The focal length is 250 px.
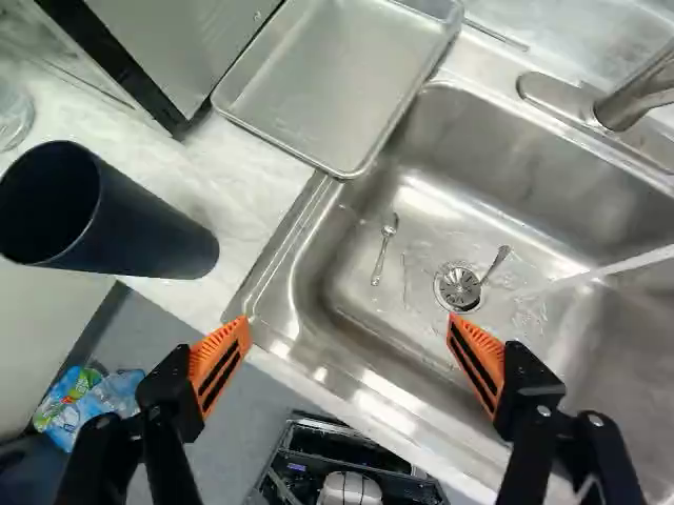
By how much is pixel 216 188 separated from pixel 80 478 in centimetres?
31.4

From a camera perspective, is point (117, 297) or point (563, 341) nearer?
point (563, 341)

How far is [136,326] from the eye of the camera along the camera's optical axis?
3.861 feet

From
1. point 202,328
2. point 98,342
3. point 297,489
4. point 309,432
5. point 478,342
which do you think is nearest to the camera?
point 478,342

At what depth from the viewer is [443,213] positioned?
0.52m

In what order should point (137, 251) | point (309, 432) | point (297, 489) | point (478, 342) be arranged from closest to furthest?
point (478, 342), point (137, 251), point (297, 489), point (309, 432)

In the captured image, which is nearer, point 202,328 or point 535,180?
point 202,328

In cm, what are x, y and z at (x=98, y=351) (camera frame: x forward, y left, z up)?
(116.3, 117.3, -41.8)

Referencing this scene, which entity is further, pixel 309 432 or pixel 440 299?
pixel 309 432

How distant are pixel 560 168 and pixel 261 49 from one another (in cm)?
47.1

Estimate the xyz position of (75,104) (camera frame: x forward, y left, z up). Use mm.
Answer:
(345, 391, 230)

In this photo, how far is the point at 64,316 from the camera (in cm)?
100.9

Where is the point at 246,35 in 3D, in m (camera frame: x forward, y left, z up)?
(0.325, 0.131, 0.303)

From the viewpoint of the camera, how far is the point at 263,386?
1.06 m

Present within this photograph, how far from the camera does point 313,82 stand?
34.9cm

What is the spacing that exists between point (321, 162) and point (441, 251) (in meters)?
0.32

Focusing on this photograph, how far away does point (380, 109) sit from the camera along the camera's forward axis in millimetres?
338

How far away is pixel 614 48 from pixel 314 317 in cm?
54.1

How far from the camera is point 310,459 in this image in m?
0.81

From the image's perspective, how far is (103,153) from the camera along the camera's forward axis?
33.7cm

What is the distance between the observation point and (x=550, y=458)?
0.282 ft

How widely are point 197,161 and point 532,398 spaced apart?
1.349 ft

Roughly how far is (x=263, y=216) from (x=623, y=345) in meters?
0.58
